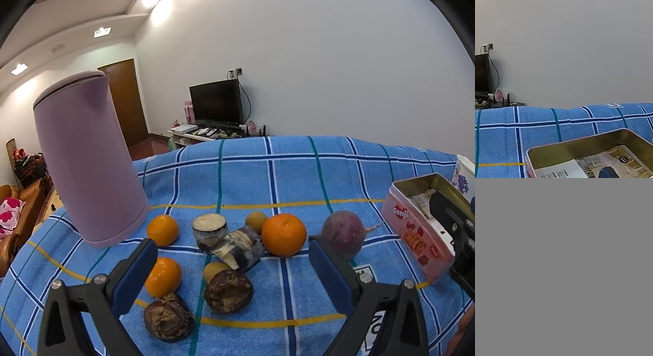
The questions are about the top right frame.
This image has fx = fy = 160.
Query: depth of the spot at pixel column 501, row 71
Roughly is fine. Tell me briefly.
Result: Depth: 1.7 metres.
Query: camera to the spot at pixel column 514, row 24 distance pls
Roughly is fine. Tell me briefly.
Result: I'd estimate 1.5 metres.
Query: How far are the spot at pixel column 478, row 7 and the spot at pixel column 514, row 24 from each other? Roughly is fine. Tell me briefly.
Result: It's about 0.7 metres.
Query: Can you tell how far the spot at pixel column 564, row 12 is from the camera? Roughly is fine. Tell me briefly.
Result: Approximately 1.3 metres.
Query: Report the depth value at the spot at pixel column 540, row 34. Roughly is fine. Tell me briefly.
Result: Roughly 1.4 metres from the viewpoint.
